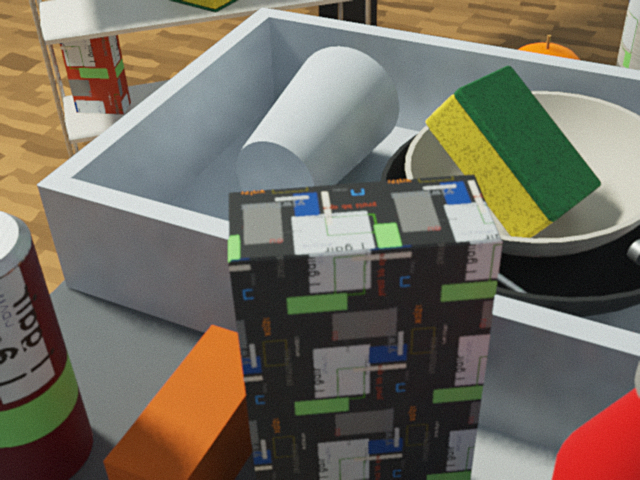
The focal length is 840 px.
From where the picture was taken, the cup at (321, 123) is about 51.8 cm away.
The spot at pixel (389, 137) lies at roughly 62.7 cm from the camera.
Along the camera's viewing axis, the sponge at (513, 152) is 45.7 cm out.
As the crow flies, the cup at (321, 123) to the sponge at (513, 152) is 12.4 cm.
